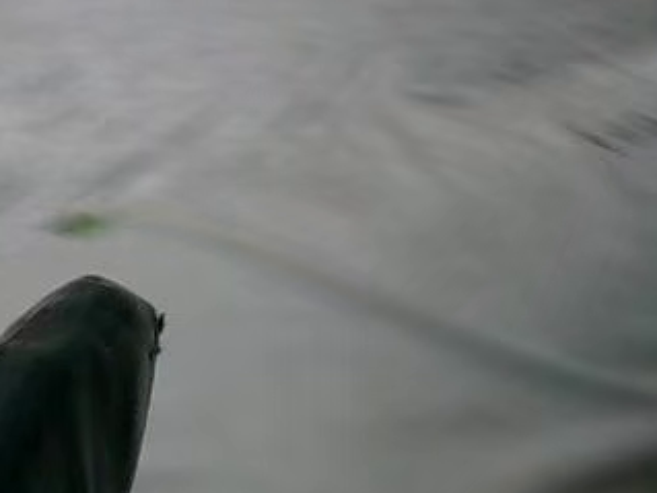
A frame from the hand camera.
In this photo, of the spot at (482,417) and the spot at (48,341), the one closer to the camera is the spot at (48,341).
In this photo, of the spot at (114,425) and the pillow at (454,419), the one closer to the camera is the spot at (114,425).
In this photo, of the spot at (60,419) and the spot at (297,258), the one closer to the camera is the spot at (60,419).
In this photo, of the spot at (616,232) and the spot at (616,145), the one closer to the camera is the spot at (616,232).
